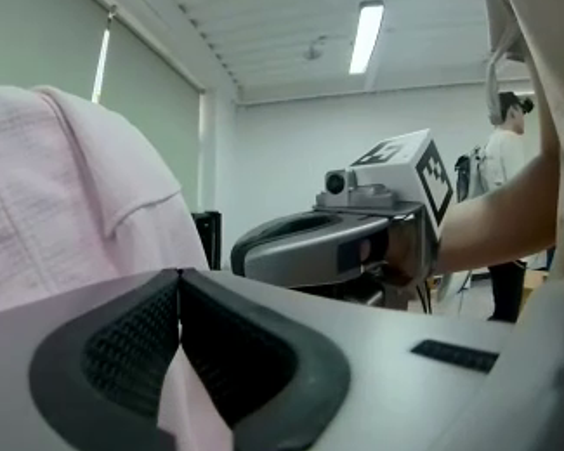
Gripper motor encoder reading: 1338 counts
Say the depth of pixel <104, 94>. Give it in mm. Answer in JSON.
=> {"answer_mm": 1378}
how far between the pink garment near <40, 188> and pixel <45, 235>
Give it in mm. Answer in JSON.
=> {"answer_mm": 26}
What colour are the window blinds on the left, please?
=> Pale green.
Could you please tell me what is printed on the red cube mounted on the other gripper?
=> The cube is white, not red; it has black marker patterns.
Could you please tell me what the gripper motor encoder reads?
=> 1338 counts.
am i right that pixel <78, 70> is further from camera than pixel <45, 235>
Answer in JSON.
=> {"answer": true}
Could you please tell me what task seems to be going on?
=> Someone seems to be handling a piece of fabric with hand-held grippers.
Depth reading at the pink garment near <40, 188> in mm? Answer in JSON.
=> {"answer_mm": 97}
